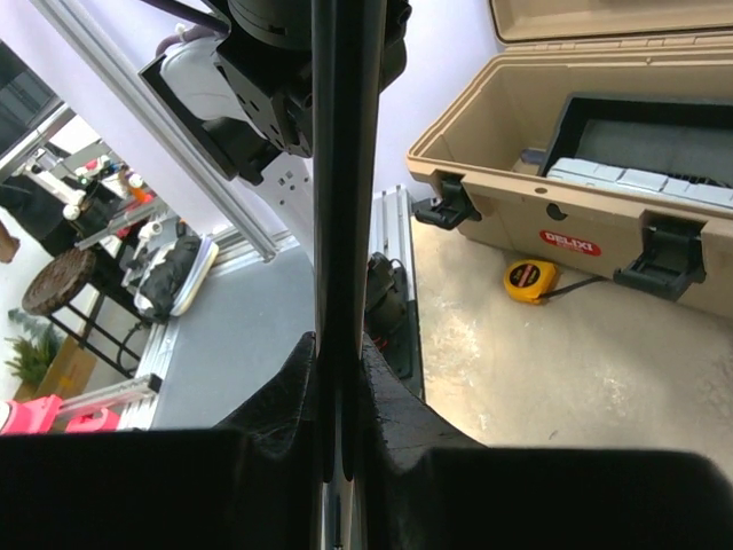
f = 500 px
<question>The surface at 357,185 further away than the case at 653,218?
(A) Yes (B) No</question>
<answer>B</answer>
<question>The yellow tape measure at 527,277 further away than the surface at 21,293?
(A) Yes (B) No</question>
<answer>B</answer>
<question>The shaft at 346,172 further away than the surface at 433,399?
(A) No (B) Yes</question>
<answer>A</answer>
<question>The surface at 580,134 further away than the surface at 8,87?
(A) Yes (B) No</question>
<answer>B</answer>
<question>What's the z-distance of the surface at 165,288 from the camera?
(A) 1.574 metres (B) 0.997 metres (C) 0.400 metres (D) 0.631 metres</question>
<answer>B</answer>
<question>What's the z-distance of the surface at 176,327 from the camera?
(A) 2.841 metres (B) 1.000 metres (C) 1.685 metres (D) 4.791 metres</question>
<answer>B</answer>
